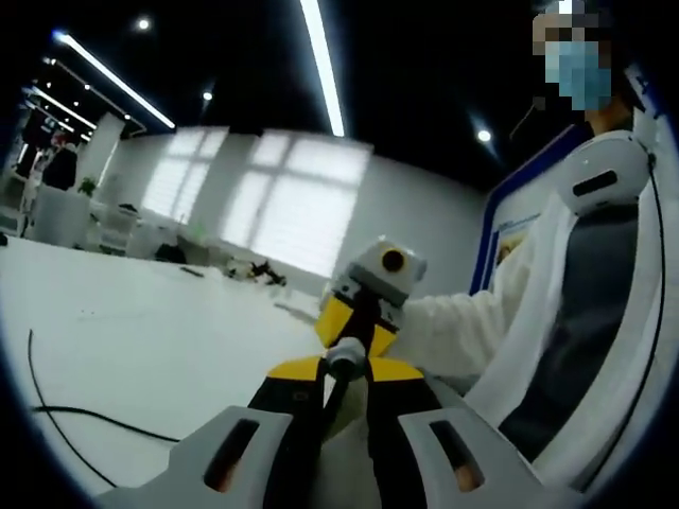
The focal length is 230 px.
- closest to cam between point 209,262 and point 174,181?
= point 209,262
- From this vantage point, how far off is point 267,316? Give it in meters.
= 1.00
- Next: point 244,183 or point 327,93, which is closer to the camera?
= point 327,93
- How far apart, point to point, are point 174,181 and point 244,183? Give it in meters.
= 1.40
